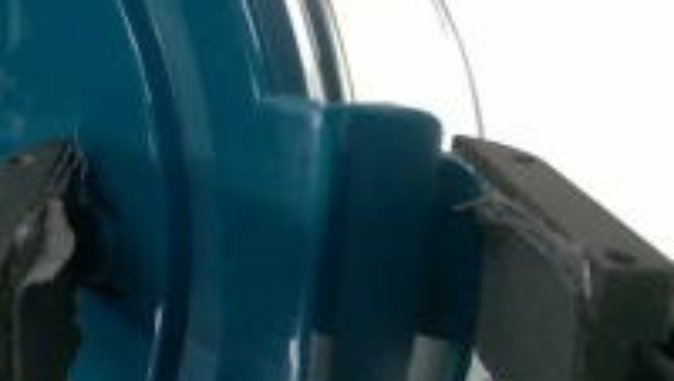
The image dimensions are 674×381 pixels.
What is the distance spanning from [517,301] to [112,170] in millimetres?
50

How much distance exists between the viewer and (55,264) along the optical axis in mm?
75

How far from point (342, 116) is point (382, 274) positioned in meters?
0.02

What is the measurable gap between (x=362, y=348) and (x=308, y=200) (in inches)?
0.70

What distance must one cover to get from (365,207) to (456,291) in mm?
22

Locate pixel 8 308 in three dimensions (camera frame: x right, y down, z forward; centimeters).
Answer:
(-3.0, 1.1, 6.4)

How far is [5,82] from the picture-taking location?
122 mm

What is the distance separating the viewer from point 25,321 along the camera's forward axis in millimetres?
67

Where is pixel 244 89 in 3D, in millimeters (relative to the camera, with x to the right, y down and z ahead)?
(-9, -10, 74)

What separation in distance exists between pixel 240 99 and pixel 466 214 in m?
0.03

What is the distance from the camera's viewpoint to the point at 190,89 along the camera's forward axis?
8.0 cm

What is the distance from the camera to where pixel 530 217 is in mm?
81

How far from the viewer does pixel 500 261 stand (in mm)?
83

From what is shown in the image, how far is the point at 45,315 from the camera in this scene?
0.07 meters

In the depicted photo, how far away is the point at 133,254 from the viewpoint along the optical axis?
8.9 centimetres

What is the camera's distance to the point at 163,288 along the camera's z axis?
3.32 inches

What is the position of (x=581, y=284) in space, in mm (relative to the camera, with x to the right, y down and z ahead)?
(21, 8, 71)
